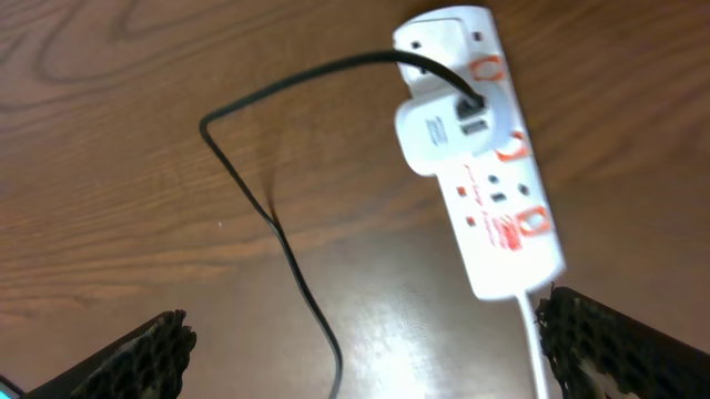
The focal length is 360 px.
1. At which pixel can you see a socket, and how far away, in inches? Not visible? Then just say "null".
column 494, row 166, 9.6 inches
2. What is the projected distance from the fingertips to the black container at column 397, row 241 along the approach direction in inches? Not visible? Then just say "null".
null
3. Is there a white adapter in this image?
Yes.
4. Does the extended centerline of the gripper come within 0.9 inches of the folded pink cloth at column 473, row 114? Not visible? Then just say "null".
null
